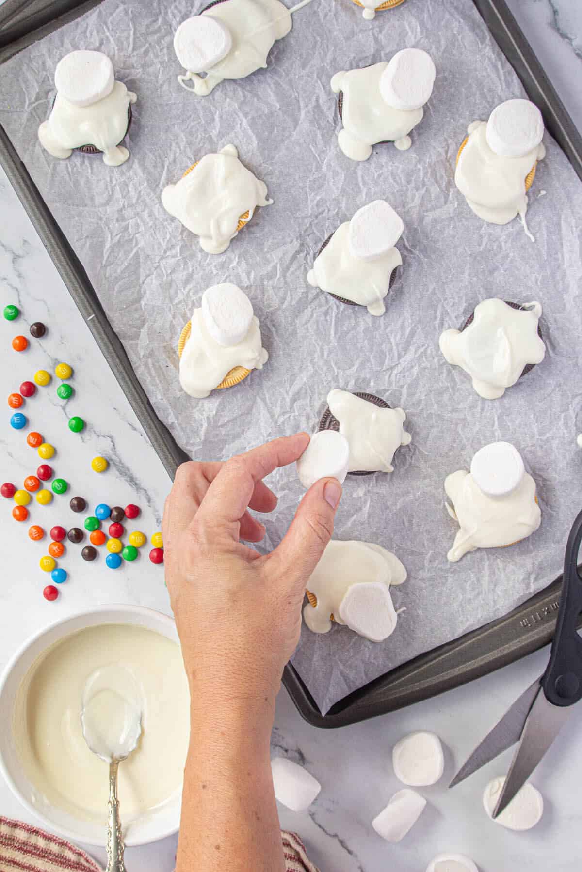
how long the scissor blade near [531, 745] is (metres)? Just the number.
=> 0.063
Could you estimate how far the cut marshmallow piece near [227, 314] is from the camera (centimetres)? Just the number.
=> 56.1
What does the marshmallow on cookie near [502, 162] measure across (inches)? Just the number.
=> 1.6
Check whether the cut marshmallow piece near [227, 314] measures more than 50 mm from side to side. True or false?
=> False
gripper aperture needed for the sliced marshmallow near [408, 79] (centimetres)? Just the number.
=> 2.6
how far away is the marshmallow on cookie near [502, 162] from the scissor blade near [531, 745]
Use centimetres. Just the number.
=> 29.6
